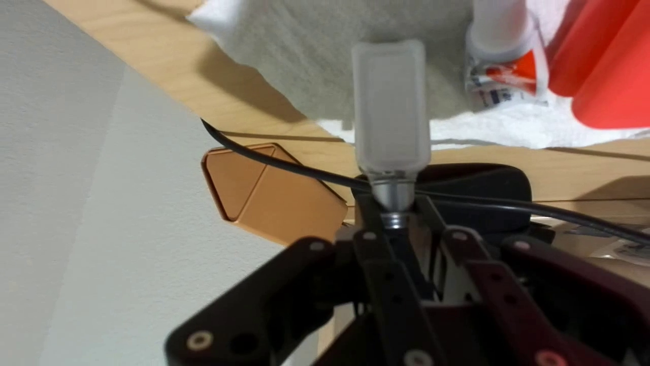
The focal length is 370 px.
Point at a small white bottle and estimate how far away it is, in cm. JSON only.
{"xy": [391, 106], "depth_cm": 15.9}
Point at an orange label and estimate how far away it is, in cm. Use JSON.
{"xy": [525, 66], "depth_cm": 14.6}
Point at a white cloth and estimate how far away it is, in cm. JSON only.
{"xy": [314, 66], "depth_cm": 18.6}
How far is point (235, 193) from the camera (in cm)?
28.1
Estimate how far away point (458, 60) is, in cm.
17.4
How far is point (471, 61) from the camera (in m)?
0.15
